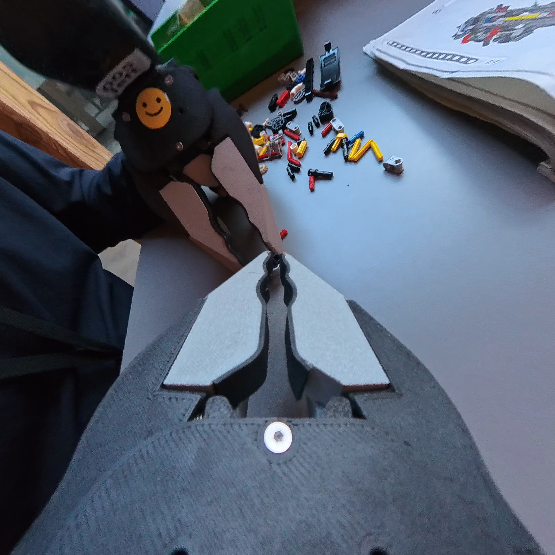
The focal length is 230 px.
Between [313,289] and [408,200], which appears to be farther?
[408,200]

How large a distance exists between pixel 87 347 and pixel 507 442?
0.314m

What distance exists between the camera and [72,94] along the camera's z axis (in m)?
3.396

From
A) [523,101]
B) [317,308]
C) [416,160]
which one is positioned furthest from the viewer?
[416,160]

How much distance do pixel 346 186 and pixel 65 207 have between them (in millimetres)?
347

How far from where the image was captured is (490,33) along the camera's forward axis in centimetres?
18.0

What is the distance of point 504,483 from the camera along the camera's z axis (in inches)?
3.77

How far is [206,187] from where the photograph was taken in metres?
0.312

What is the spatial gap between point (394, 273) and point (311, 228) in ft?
0.257

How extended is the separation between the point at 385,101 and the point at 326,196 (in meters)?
0.118

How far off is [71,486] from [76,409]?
25.0 cm

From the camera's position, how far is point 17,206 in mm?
246

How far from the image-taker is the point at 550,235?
12.3 centimetres

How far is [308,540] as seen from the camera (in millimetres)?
37

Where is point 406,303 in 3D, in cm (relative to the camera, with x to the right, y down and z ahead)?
(7.8, 1.6, 14.2)

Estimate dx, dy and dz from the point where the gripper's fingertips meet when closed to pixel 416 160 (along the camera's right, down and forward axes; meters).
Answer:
(0.109, -0.078, 0.029)

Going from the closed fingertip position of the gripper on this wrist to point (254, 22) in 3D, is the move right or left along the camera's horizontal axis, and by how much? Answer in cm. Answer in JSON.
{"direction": "left", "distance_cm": 3.0}

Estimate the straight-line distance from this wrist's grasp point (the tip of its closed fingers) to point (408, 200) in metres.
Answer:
0.107

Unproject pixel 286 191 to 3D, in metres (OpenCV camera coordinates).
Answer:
(0.009, -0.088, 0.238)

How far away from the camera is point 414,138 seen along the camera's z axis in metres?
0.192

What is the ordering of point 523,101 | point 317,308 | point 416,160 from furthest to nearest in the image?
1. point 416,160
2. point 523,101
3. point 317,308

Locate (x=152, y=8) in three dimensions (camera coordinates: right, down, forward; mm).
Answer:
(-476, -1025, 887)

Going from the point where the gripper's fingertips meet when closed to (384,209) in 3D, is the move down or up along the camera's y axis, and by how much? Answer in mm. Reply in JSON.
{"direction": "up", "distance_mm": 37}

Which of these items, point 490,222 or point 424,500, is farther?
point 490,222

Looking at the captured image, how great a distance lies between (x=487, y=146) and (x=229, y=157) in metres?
0.181

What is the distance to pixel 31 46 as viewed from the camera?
91 mm

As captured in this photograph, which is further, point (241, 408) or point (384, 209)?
point (384, 209)
